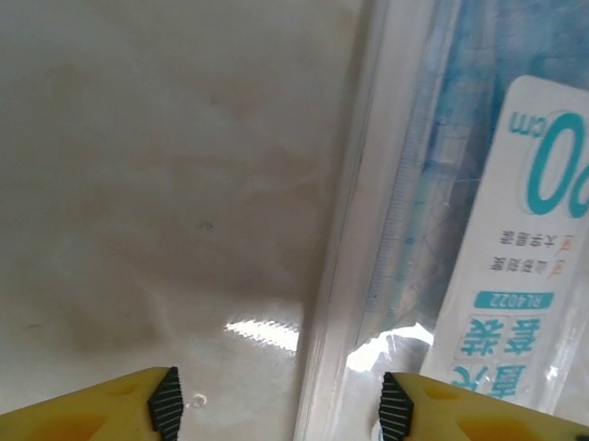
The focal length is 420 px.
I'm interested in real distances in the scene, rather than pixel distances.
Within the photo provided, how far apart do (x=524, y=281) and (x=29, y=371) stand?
5.21 inches

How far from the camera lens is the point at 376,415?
0.12 metres

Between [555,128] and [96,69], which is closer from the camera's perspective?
[96,69]

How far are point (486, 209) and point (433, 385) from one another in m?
0.05

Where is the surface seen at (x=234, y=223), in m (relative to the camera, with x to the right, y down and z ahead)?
(-0.014, 0.001, 0.099)

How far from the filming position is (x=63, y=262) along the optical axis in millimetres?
92

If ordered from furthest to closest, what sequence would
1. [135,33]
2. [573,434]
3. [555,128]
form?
[555,128] > [135,33] > [573,434]

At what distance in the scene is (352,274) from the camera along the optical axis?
0.11m

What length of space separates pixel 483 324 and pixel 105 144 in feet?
0.36

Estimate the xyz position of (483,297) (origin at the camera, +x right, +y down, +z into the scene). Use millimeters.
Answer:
(52, 21, 117)

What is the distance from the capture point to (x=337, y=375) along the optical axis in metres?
0.12

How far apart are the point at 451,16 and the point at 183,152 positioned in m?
0.07

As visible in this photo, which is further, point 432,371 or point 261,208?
point 432,371

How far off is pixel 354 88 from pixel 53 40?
0.06 meters

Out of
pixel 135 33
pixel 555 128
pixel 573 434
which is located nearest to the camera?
pixel 573 434

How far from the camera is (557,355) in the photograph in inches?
5.40

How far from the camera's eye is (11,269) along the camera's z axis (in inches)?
3.52

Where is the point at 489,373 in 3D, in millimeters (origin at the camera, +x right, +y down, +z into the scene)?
(60, 47, 129)

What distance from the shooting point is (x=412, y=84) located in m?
0.10

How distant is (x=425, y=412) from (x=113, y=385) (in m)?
0.06

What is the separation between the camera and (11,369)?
9.5 cm

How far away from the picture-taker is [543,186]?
112 mm
